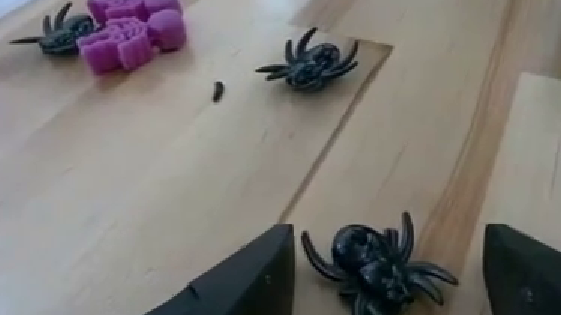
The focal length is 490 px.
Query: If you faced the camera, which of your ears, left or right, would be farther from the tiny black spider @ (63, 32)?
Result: Left.
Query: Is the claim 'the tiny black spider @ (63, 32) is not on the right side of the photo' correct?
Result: Yes.
